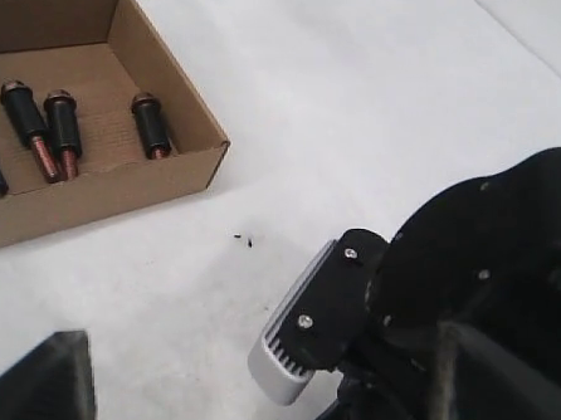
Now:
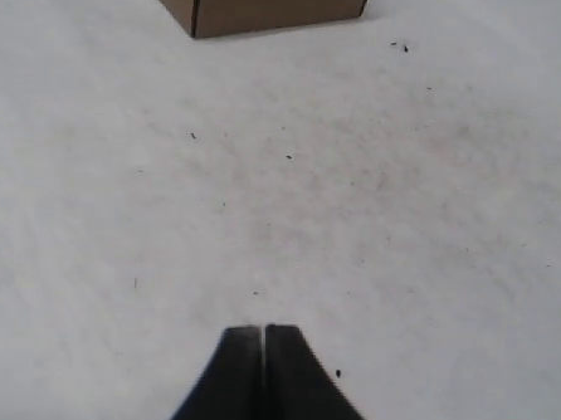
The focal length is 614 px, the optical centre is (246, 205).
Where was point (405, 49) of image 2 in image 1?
[249, 244]
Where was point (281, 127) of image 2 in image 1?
hidden
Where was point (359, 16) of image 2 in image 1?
[205, 190]
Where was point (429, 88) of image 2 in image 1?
[264, 308]
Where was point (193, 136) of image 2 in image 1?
out of view
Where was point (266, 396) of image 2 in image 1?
on the gripper
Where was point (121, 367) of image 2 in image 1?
out of view
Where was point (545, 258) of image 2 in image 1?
out of view
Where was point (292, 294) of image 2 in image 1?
out of view
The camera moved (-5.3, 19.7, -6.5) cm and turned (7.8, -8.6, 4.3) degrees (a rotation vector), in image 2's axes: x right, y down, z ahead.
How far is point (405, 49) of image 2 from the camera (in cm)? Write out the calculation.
Same point in image 1: (249, 244)
Lens distortion: small
With the camera's turn undone = (249, 244) rotated by (-7.8, 8.6, -4.3) degrees = (349, 326)
Disparity in y = 326 - 49 = 277 px
Pixels from centre = 326 - 205 = 121 px
Depth = (focal length · move down - pixels from centre · move ahead) / disparity = (614 · 19.7 - 121 · (-6.5)) / 277 = (12095.8 - (-786.5)) / 277 = 12882.3 / 277 = 46.5 cm
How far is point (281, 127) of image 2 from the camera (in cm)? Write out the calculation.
Same point in image 1: hidden, so can't triangulate
Estimated depth ≈ 37.1 cm
